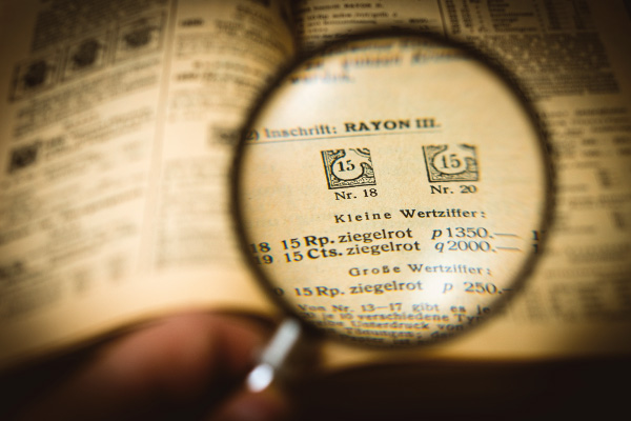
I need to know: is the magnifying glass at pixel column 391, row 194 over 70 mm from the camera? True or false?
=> true
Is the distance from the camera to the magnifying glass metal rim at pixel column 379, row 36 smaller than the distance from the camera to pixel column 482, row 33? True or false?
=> true
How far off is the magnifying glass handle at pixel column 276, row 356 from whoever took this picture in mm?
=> 99 mm
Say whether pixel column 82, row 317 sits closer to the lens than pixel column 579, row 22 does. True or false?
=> true
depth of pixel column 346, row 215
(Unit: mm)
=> 105 mm
